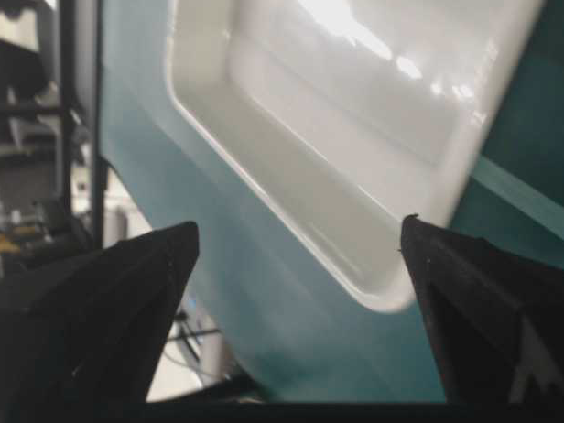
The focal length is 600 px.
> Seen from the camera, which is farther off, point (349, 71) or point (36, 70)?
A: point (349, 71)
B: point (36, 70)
B
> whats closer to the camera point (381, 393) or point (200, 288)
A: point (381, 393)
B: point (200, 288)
A
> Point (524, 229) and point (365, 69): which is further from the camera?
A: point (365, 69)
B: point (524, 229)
A
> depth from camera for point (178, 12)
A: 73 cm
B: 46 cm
B
